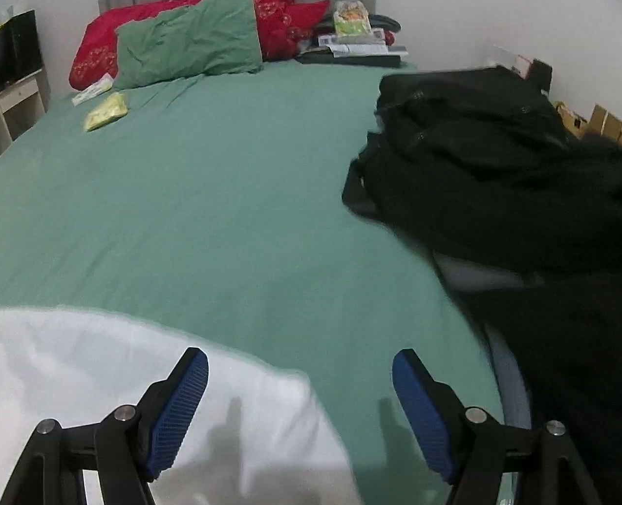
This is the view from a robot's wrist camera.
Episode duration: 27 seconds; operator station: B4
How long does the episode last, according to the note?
27 seconds

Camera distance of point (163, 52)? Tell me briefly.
The distance from the camera to point (163, 52) is 717 millimeters.

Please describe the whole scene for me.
A two-fingered gripper is held over a bed covered with a green sheet, with a white cloth in the lower left and a heap of black fabric on the right. Red and green pillows lie at the far end, near a small stack of items. A pale piece of furniture with something dark on it stands at the far left.

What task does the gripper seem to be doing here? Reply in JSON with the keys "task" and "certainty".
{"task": "handling or arranging cloth on a bed", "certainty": "moderate"}

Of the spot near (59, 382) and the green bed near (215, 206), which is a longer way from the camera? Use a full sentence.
Between the spot near (59, 382) and the green bed near (215, 206), the one lying at greater depth is the green bed.

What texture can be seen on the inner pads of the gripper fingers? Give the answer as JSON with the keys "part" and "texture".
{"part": "inner finger pads", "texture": "ridged"}

